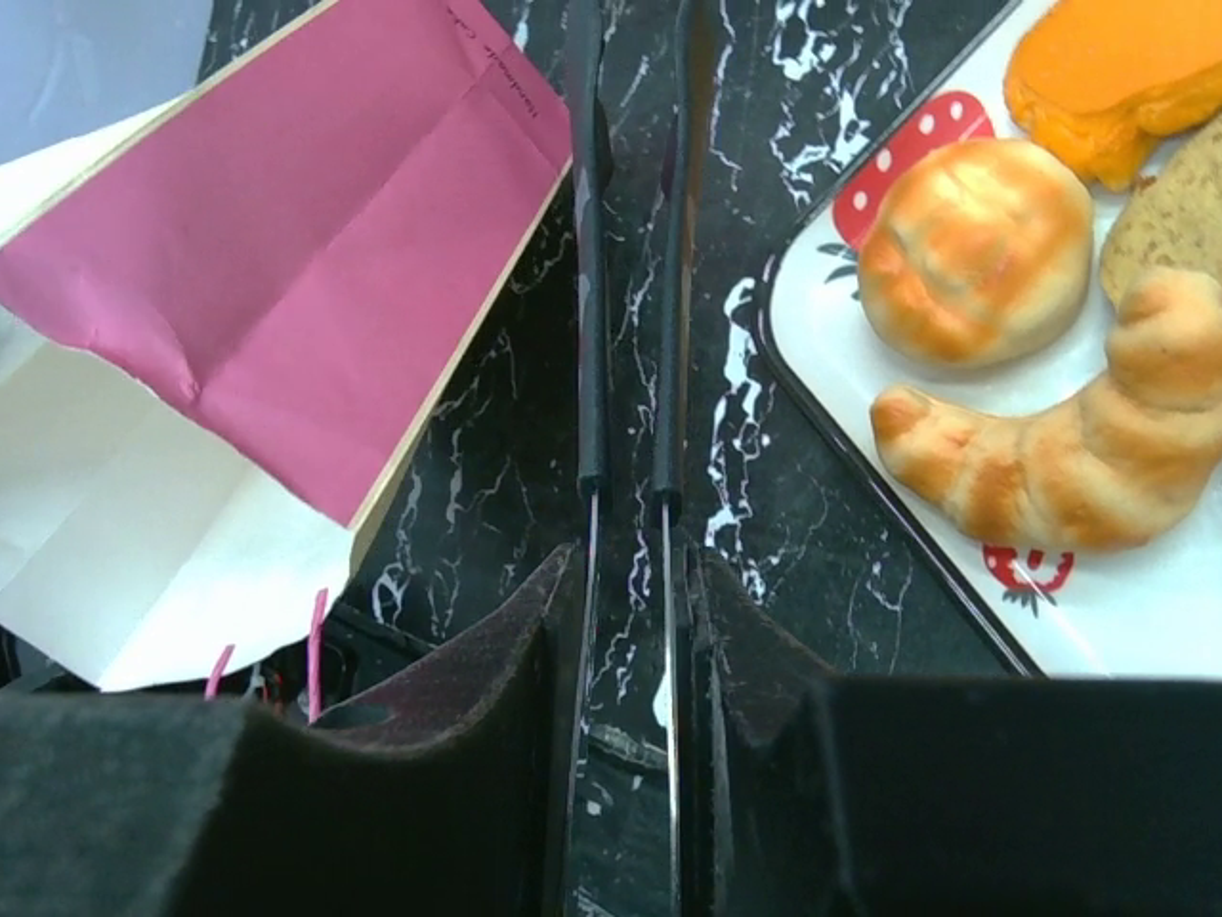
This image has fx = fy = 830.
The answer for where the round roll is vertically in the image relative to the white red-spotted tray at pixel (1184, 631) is up.
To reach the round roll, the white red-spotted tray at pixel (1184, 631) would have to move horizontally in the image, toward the left.
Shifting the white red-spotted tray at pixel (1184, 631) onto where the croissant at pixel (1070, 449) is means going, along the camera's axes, 0.049 m to the left, 0.058 m up and 0.024 m back.
